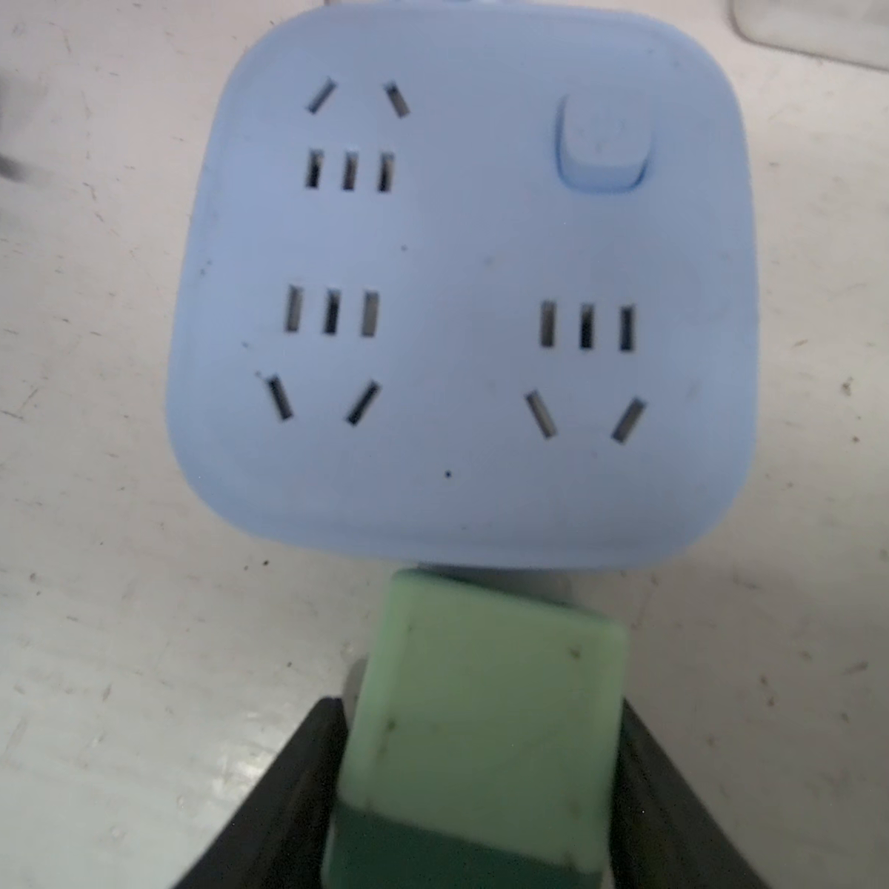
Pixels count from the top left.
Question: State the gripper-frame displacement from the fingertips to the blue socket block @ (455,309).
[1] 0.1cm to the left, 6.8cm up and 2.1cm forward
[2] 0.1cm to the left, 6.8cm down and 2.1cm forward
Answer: 1

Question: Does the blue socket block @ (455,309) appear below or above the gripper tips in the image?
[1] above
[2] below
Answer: 1

